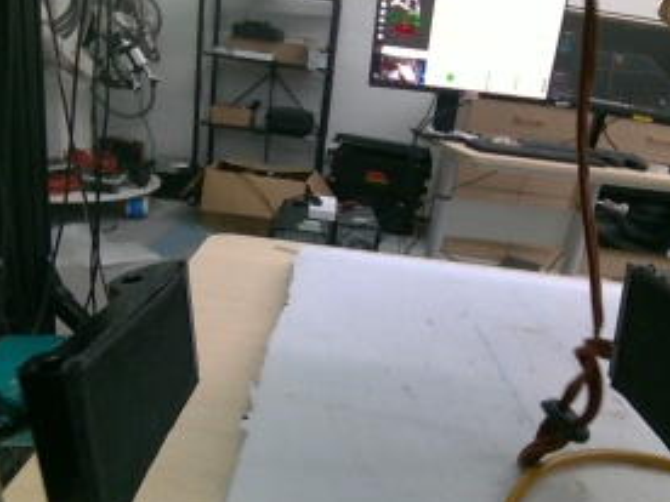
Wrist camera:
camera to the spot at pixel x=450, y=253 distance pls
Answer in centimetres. 282.2 cm
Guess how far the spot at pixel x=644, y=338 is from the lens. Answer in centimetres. 9.4 cm
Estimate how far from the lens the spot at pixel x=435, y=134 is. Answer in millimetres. 1785 mm
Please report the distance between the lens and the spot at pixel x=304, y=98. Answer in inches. 132.3 in
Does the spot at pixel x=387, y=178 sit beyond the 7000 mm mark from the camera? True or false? false
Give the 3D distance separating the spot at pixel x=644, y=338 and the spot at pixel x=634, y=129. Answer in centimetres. 299.0 cm
